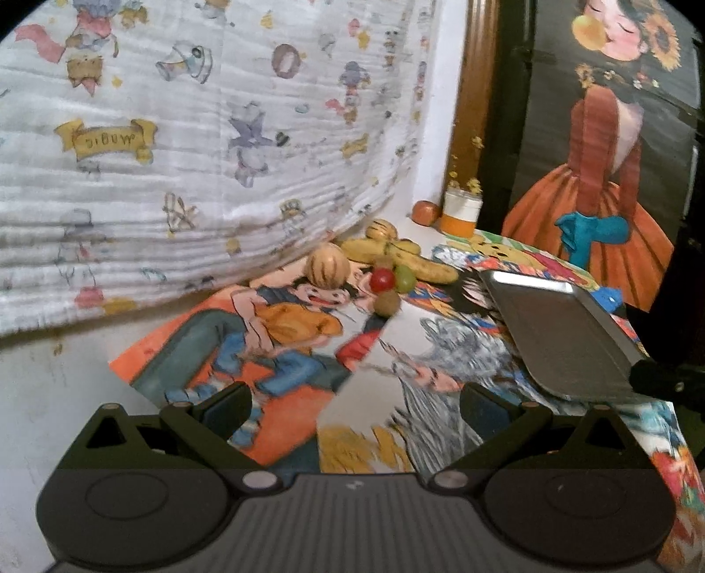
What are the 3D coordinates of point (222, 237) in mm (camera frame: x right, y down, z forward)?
(-110, -56, 249)

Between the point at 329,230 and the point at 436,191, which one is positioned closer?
the point at 329,230

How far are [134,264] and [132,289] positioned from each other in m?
0.019

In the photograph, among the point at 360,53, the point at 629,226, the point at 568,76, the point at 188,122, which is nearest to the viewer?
the point at 188,122

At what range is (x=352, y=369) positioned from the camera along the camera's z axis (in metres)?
0.243

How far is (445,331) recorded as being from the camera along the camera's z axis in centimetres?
31.5

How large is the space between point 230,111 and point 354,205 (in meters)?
0.278

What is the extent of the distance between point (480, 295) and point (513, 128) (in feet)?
2.241

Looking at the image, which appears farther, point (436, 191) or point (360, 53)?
point (436, 191)

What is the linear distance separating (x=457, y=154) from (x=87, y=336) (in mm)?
779

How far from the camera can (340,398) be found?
0.687ft

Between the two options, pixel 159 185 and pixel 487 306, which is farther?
pixel 487 306

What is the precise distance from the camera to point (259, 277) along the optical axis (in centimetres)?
33.8

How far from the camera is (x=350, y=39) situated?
27.9 centimetres

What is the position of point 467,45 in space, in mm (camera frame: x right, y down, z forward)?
(269, -624, 564)

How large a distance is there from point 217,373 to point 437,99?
770 mm

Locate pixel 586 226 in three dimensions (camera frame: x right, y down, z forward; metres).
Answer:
(0.686, -0.235, 0.772)

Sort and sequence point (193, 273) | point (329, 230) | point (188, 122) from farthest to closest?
point (329, 230) > point (193, 273) > point (188, 122)

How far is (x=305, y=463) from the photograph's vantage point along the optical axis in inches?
6.23

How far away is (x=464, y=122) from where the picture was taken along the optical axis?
65.7 centimetres

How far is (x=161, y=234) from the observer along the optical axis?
0.645 ft

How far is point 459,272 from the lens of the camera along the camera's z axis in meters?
0.484

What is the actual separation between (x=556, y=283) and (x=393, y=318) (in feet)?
1.101
